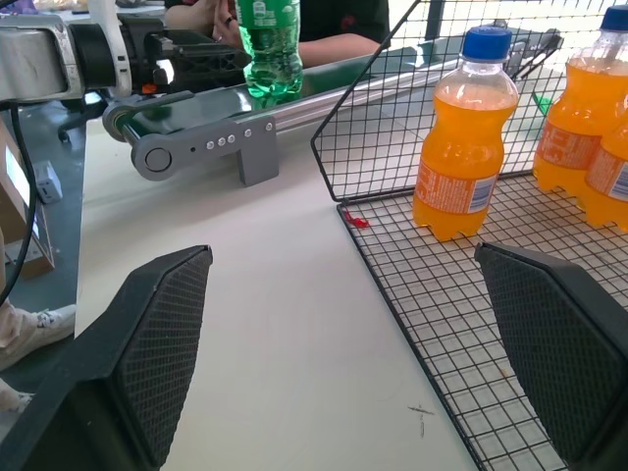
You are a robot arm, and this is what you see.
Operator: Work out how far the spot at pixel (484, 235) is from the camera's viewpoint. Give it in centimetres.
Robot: around 33.6 centimetres
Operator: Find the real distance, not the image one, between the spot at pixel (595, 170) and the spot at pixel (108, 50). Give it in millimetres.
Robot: around 413 millimetres
